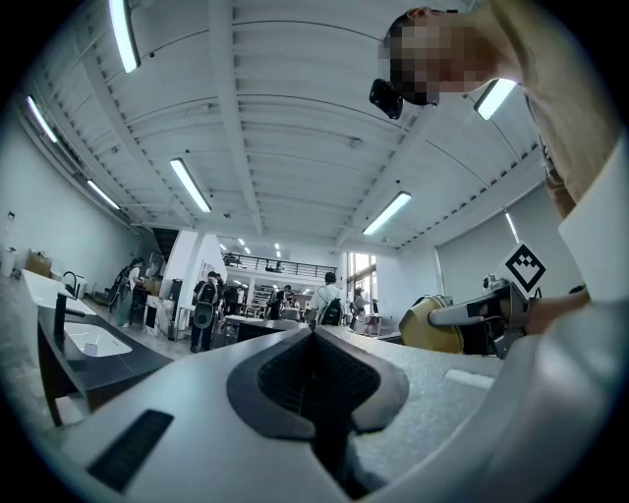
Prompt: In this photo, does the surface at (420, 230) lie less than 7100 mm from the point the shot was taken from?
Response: yes

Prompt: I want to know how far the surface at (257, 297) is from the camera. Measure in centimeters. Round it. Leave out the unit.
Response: 467

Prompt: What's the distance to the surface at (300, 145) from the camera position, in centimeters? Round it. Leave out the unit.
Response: 161

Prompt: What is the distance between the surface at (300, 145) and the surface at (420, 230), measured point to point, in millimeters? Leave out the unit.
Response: 3144

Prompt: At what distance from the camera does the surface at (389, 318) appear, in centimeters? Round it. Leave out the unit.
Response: 384

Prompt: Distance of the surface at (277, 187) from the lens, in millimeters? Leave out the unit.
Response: 2303

